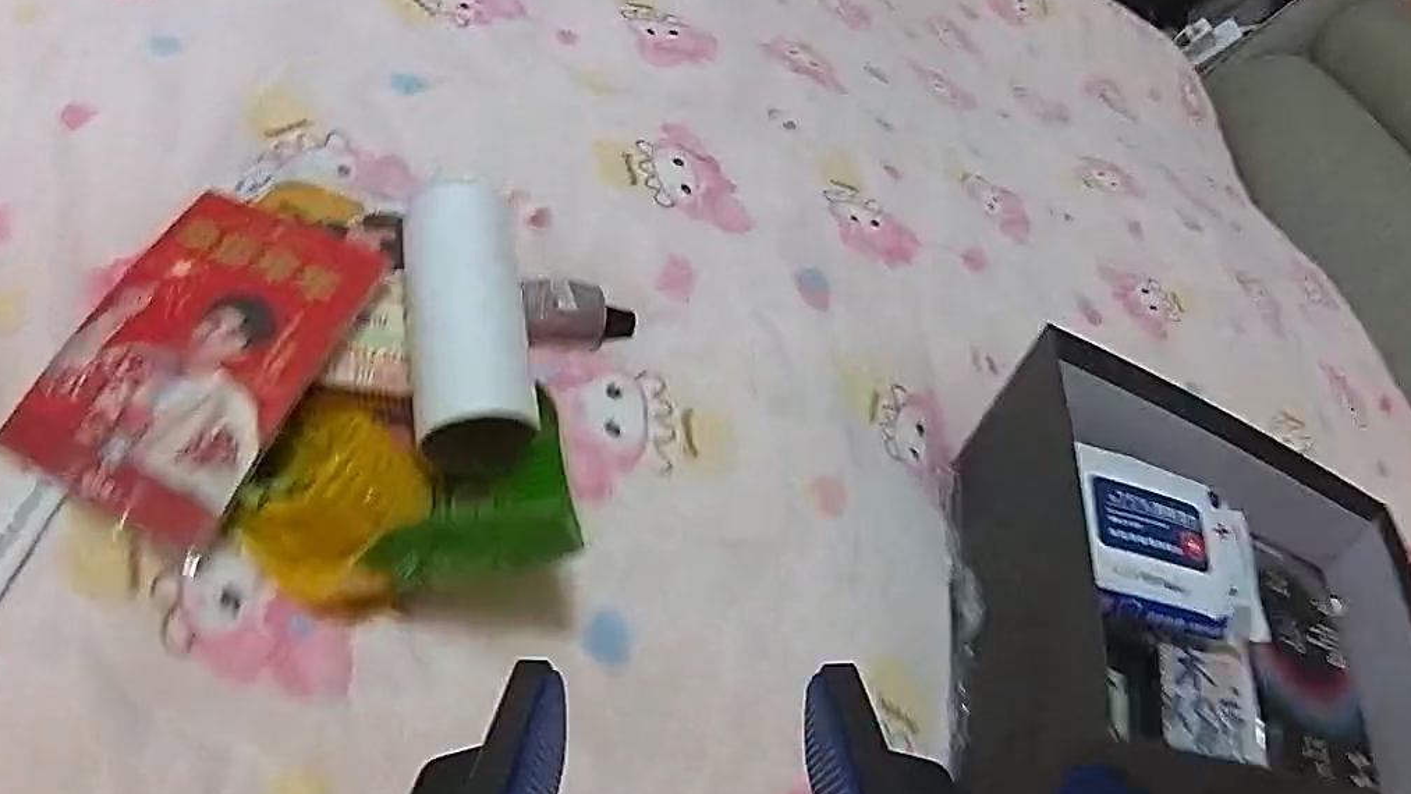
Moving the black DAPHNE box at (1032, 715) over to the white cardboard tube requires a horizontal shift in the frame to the left.
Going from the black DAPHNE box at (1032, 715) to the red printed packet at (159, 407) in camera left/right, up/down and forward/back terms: 11.8 inches left, 4.4 inches up and 2.0 inches back.
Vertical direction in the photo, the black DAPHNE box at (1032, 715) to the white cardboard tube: up.
